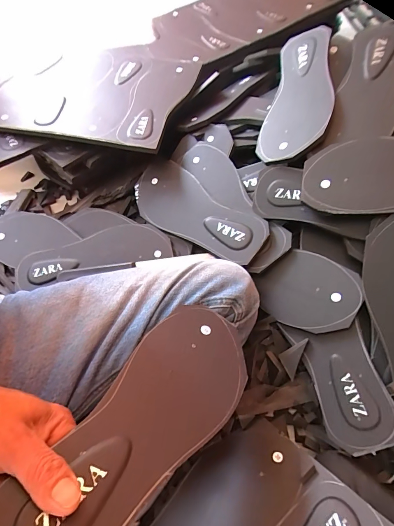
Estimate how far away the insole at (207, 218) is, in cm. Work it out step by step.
Opposite edges: (139, 178), (257, 252)
True size ≈ 22.1 cm
Size in the image = √((257 - 139)² + (252 - 178)²) = 139 px
Focal length ≈ 310 px
Distance from the camera = focal length × true size / size in the image = 310 × 22.1 / 139 = 49.3 cm
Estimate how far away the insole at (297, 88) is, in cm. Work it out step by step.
Opposite edges: (321, 25), (285, 160)
True size ≈ 20.5 cm
Size in the image = √((321 - 285)² + (160 - 25)²) = 140 px
Distance from the camera = focal length × true size / size in the image = 310 × 20.5 / 140 = 45.4 cm
